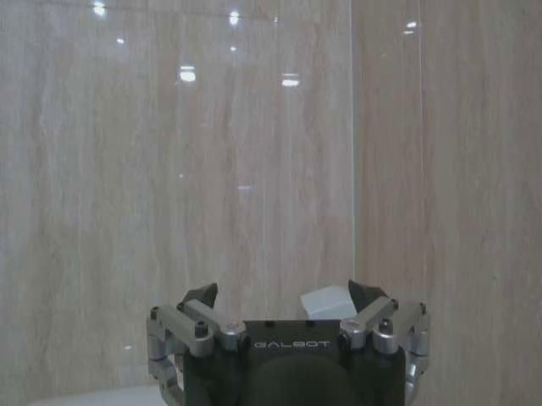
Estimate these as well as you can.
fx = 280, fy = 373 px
Give an estimate of the distance between the white box at pixel (327, 302) and point (260, 377).
Answer:
Estimated: 44.8 centimetres.
Of the white box at pixel (327, 302) and point (351, 132), which lies nearer to the camera?
Answer:
Looks like the white box at pixel (327, 302).
need distance point (318, 38) to point (470, 34)
Answer:
roughly 37.1 centimetres
Which sits further from the lens, point (260, 377) or point (14, 74)?
Answer:
Looks like point (14, 74).
